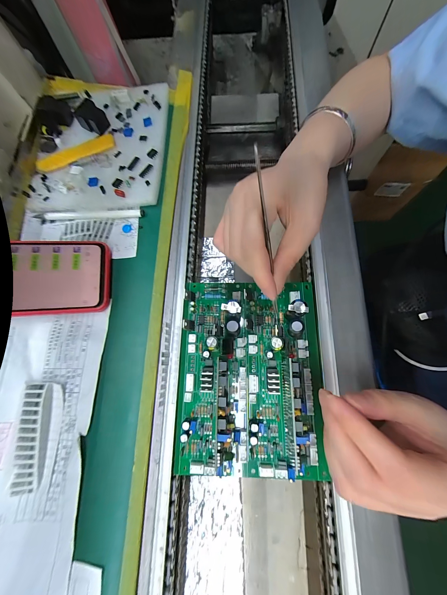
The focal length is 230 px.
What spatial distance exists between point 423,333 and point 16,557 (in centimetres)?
44.2

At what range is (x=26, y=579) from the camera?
185 mm

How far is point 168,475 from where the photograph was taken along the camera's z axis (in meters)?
0.20

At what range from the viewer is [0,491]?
19.7cm

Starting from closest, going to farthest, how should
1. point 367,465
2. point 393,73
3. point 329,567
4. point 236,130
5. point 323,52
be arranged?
point 367,465
point 329,567
point 393,73
point 236,130
point 323,52

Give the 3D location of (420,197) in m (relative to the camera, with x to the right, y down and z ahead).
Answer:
(0.750, -0.379, 0.893)

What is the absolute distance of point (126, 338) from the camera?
23.6cm

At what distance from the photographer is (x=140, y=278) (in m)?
0.25

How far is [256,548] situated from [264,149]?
579mm

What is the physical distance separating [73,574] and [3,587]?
0.06 metres

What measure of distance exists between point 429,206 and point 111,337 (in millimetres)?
1174

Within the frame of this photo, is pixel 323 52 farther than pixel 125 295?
Yes

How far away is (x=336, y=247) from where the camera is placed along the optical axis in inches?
10.52

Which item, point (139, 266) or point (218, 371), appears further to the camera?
point (139, 266)

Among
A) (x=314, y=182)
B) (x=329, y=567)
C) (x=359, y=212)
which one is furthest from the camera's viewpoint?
(x=359, y=212)

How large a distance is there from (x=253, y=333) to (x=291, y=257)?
0.09 metres

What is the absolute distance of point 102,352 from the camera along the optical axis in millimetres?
232

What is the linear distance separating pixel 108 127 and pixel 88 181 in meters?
0.09

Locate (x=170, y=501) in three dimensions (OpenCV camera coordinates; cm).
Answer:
(-4.6, 17.6, 20.2)

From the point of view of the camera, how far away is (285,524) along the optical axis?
0.28m

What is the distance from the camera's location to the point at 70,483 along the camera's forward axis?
20.0 cm

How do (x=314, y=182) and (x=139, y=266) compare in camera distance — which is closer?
(x=314, y=182)

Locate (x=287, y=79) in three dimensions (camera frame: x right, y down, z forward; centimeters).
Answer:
(10.8, -36.6, 39.4)
